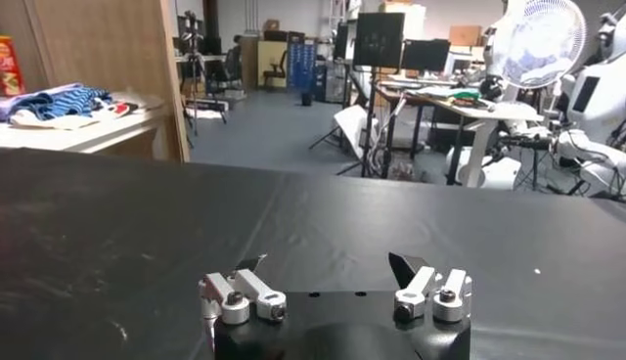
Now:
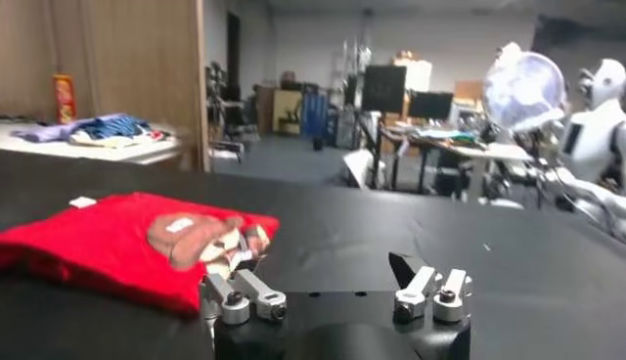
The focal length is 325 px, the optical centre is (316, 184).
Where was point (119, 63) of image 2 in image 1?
[69, 17]
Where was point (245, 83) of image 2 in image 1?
[226, 34]
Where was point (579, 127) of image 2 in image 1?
[596, 81]
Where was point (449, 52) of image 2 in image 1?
out of view
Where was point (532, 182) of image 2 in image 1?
[544, 146]
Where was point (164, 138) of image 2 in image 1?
[131, 111]
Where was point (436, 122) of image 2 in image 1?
[432, 75]
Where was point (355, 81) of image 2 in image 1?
[346, 30]
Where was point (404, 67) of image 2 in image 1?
[402, 15]
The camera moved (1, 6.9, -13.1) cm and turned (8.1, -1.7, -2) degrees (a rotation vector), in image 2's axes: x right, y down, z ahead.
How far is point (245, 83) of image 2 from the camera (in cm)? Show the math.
Match in image 1: (226, 34)
Lens distortion: small
Without the rotation = (226, 34) rotated by (-8.1, 1.7, 2) degrees = (245, 85)
Shift in y = 85 - 83 = 2 px, too small to triangulate
Depth ≈ 725.6 cm
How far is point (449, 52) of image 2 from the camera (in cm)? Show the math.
Match in image 1: out of view, so can't triangulate
Depth ≈ 655.8 cm
